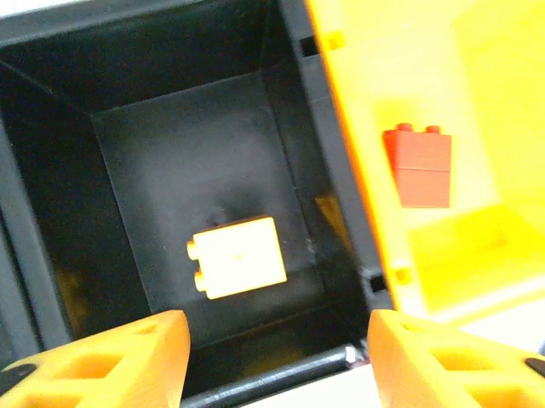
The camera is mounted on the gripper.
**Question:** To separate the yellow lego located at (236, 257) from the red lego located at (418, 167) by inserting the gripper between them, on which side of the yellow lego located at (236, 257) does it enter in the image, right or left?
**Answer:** Right.

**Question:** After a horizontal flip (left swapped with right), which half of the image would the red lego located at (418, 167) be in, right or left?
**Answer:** Left.

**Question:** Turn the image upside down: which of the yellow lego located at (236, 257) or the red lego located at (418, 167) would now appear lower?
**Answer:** The red lego.

